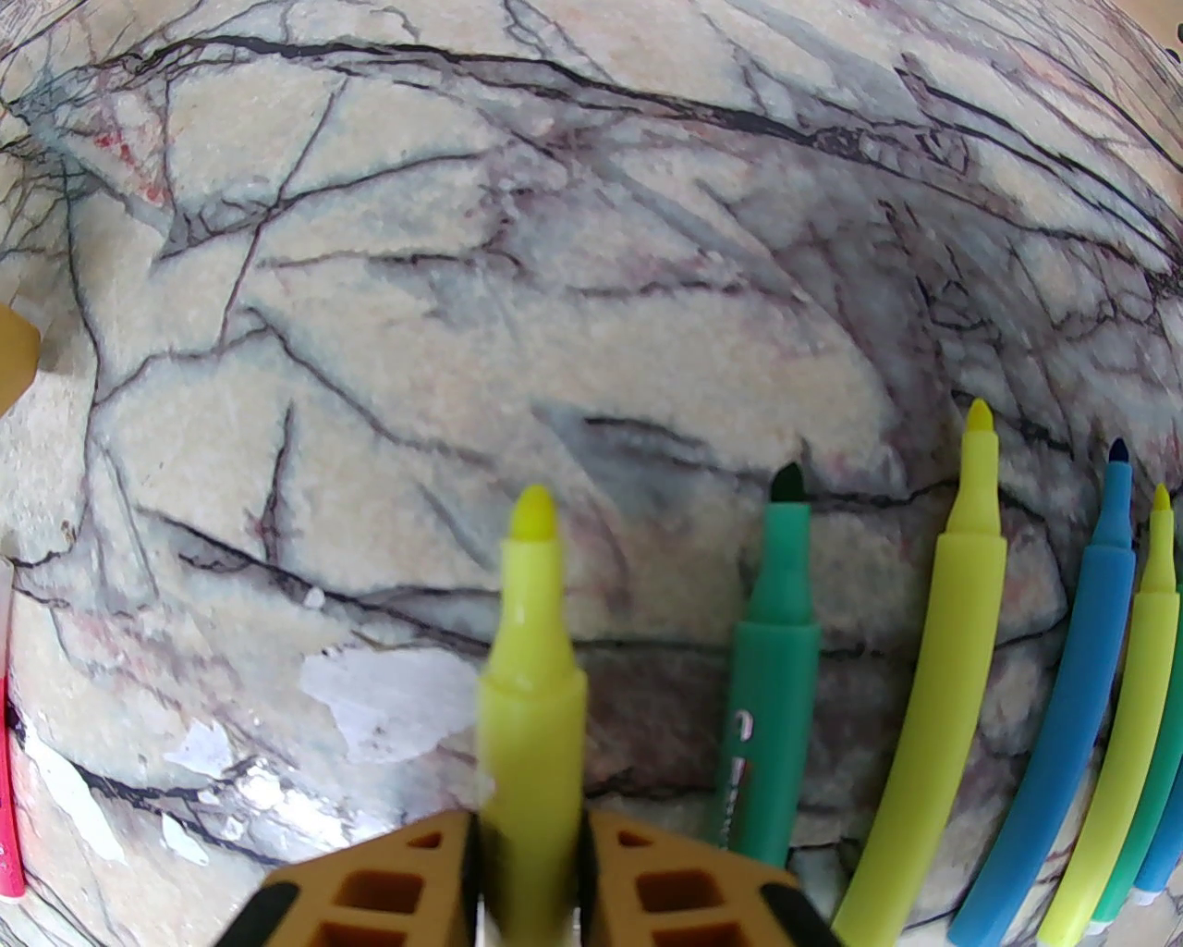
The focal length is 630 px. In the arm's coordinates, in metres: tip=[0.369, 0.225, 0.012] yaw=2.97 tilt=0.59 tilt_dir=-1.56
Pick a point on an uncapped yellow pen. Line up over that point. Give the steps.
Uncapped yellow pen: at (530, 629)
Spot straight below the gripper: (546, 787)
Offset right in the picture ≈ -0.001 m
Offset up in the picture ≈ 0.028 m
Picture right, in the arm's axes = (cos(yaw), sin(yaw)) = (cos(2.97), sin(2.97)) = (-0.985, 0.171)
Picture up, in the arm's axes = (-sin(yaw), cos(yaw)) = (-0.171, -0.985)
Move = offset right * picture right + offset up * picture up = -0.001 * (-0.985, 0.171) + 0.028 * (-0.171, -0.985) = (-0.004, -0.028) m
Goal = tip + move = (0.369, 0.225) + (-0.004, -0.028) = (0.365, 0.197) m
Length of the move = sqrt((-0.004)^2 + (-0.028)^2) = 0.028 m
Already lined up (within 0.02 m)? 0.028 >= 0.02, so no
